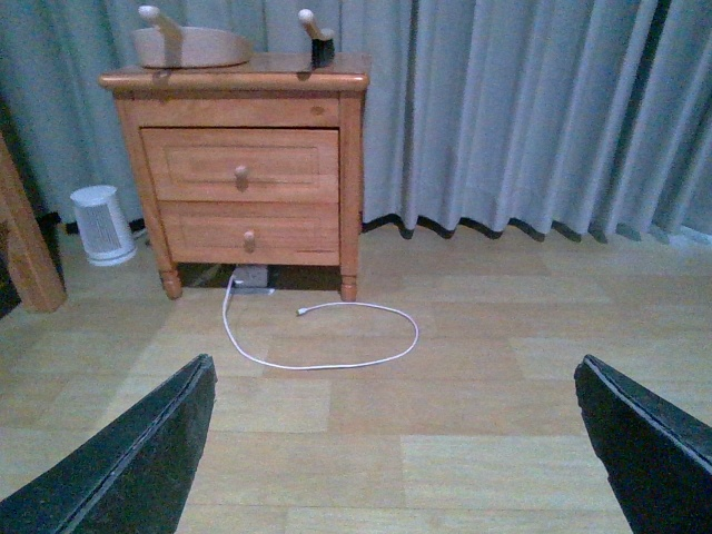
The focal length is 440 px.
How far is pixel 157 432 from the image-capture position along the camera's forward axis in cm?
7.6

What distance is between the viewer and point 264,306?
1031 mm

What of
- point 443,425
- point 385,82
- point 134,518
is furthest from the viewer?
point 385,82

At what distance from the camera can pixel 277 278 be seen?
1127 millimetres

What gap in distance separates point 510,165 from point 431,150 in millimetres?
192

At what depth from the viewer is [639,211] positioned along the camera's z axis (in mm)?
1118

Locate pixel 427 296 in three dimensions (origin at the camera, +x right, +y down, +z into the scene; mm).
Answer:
(170, 58, 1069)

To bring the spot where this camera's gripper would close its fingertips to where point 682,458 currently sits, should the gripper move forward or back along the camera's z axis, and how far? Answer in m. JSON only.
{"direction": "back", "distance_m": 0.029}

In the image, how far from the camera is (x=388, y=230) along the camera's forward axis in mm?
1338

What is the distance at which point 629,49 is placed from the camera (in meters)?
0.932

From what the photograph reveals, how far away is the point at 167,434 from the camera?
0.079 meters

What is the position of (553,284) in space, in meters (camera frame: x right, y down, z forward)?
(0.494, 0.030, 1.110)

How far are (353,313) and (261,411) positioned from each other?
32.2 centimetres

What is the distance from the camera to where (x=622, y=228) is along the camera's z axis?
1.274 m

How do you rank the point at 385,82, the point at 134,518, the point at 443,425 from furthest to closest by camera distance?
the point at 385,82, the point at 443,425, the point at 134,518

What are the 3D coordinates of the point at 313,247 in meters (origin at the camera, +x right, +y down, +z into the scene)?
(-0.095, -0.054, 0.964)

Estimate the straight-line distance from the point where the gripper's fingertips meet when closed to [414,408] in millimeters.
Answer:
728

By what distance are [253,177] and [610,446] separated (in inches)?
33.82

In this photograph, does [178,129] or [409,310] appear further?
[409,310]

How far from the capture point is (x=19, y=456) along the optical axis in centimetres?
70.2

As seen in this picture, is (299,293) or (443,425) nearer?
(443,425)

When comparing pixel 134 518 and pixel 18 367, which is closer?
pixel 134 518

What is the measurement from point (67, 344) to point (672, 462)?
1.081m

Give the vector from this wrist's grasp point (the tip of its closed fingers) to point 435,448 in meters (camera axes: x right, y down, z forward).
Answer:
(0.119, 0.263, 0.614)

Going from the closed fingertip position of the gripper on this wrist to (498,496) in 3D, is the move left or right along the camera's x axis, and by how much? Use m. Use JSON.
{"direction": "right", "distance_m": 0.199}

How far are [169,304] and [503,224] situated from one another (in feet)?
2.782

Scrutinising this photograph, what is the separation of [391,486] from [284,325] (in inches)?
16.96
